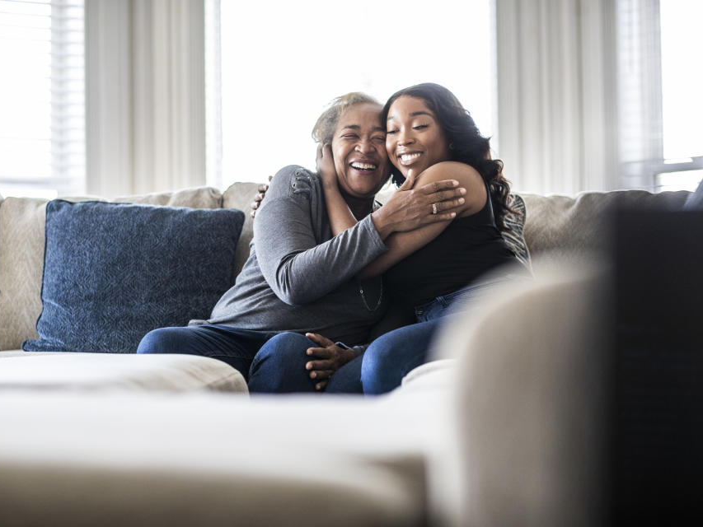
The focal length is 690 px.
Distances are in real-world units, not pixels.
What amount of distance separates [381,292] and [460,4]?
227 centimetres

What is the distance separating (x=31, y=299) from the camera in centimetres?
209

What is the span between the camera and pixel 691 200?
103 cm

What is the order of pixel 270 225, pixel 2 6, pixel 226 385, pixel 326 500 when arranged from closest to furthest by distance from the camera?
1. pixel 326 500
2. pixel 226 385
3. pixel 270 225
4. pixel 2 6

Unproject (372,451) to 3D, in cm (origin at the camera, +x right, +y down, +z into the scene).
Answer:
(1, 13, 47)

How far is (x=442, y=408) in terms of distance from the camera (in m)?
0.47

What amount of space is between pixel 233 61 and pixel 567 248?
2.14 metres

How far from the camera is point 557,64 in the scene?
11.0ft

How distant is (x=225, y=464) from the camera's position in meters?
0.44

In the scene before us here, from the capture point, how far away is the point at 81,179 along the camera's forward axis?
3.30 m

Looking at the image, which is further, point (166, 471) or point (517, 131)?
point (517, 131)

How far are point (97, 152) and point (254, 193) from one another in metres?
1.54

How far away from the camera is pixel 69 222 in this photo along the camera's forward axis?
2.00m

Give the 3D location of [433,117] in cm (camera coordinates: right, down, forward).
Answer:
(20, -35, 168)

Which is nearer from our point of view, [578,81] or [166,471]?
[166,471]

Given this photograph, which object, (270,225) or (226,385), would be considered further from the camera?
(270,225)

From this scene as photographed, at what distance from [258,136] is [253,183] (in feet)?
4.36

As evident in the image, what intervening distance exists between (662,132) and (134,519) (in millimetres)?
3325

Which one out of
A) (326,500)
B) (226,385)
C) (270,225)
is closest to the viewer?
(326,500)

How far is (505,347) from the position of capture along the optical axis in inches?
17.8

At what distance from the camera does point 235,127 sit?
3.45 m

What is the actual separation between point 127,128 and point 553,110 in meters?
2.07

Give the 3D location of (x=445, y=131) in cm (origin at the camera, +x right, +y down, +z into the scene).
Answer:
(23, -32, 169)
